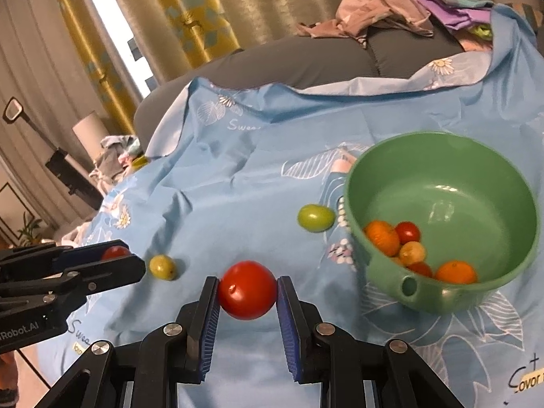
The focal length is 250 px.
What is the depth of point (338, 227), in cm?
24.2
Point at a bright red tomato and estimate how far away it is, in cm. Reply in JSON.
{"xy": [248, 289], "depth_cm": 10.6}
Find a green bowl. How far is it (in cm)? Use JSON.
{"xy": [433, 168], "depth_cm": 23.0}
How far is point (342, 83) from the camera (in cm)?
48.8
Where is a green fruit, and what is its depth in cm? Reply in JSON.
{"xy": [314, 217], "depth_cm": 27.6}
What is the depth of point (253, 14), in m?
0.746
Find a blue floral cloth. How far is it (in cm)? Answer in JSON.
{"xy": [244, 158], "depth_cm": 46.3}
